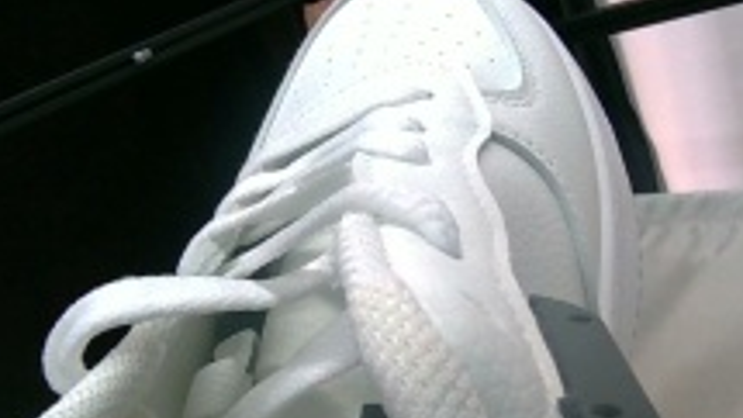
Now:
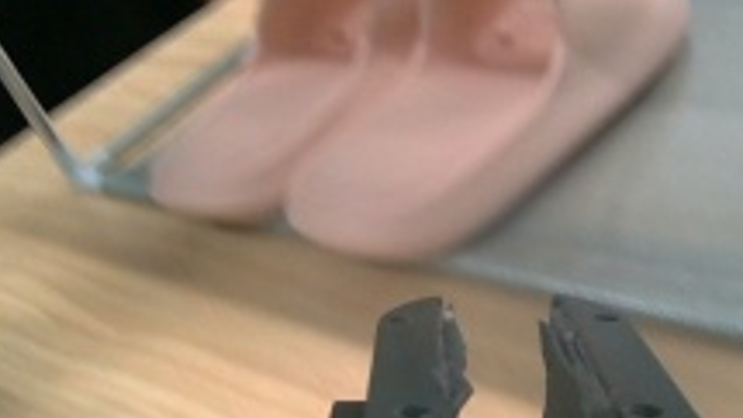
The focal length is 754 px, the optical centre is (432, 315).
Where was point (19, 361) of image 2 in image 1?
out of view
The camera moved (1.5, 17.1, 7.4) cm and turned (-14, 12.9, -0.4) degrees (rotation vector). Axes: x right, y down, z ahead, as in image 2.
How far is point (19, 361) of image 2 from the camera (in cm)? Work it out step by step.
Match in image 1: out of view, so can't triangulate
Depth: about 33.5 cm
